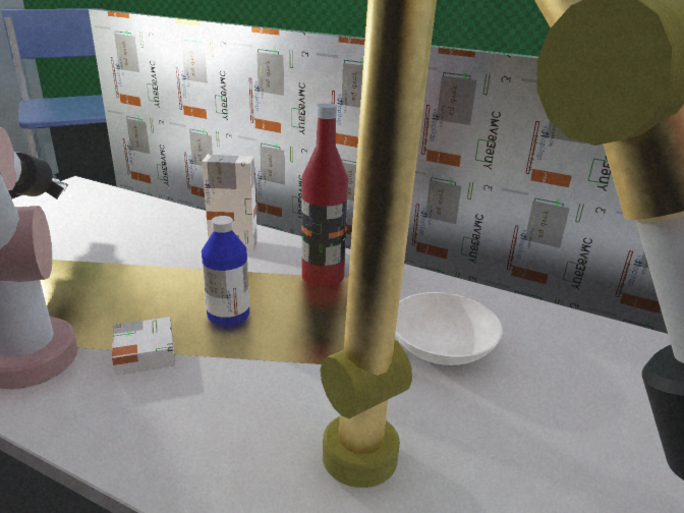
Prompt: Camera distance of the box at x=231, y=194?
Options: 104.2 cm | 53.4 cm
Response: 104.2 cm

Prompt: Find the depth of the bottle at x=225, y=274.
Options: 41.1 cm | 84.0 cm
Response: 84.0 cm

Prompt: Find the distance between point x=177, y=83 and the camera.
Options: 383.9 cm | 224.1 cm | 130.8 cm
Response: 130.8 cm

